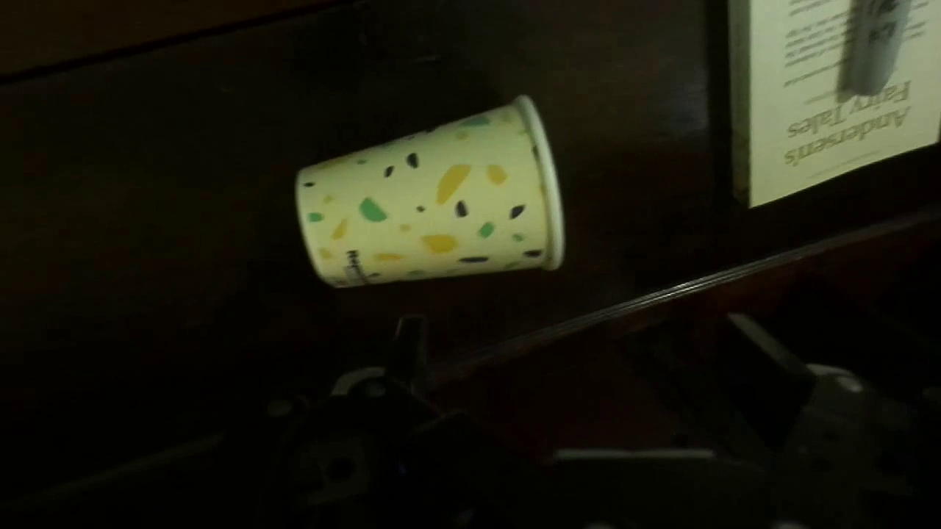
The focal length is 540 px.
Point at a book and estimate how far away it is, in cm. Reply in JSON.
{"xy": [811, 109], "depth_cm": 31.3}
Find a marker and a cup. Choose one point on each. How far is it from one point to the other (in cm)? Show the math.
Marker: at (878, 51), depth ≈ 28.7 cm
Cup: at (429, 202), depth ≈ 22.3 cm
Difference across the image ≈ 24.9 cm
Depth difference = 28.7 - 22.3 = 6.4 cm
Distance = sqrt(difference across the image^2 + depth difference^2) = sqrt(24.9^2 + 6.4^2) = 25.7 cm
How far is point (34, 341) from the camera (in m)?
0.291
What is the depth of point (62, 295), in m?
0.283
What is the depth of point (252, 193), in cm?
28.0
